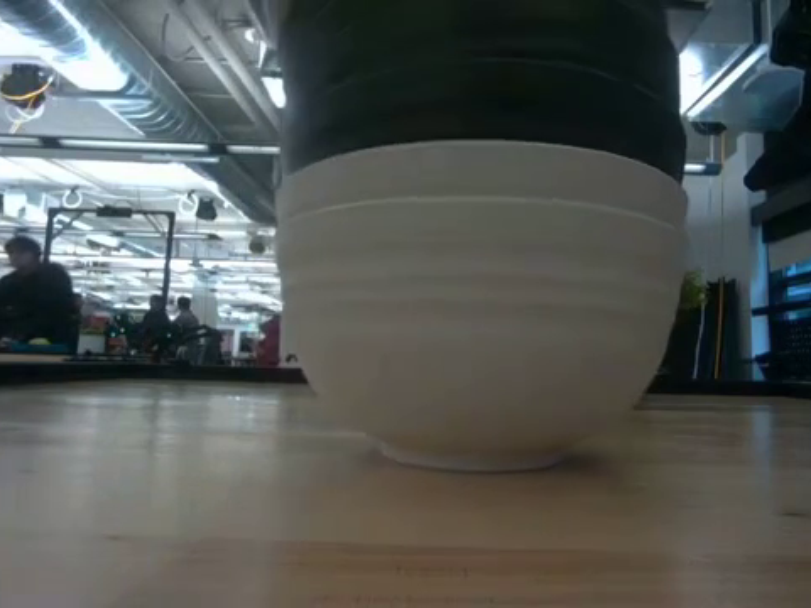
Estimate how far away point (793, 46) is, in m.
0.403
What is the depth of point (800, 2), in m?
0.376
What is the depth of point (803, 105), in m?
0.370
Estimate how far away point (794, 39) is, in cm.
39.5
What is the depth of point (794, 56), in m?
0.412
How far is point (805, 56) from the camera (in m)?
0.406
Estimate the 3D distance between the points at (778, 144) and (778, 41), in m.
0.089
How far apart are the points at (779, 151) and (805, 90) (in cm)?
4.0
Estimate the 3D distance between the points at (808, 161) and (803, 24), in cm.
9.7
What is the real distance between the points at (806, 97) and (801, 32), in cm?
5.4
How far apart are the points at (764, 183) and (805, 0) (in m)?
0.119
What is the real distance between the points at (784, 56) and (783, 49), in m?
0.008
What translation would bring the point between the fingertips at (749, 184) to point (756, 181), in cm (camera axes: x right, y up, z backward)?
0.0, 0.1, 0.8
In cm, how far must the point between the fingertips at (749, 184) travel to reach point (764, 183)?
1.2
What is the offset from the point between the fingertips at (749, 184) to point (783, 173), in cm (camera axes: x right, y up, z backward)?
1.3, 0.4, 1.8
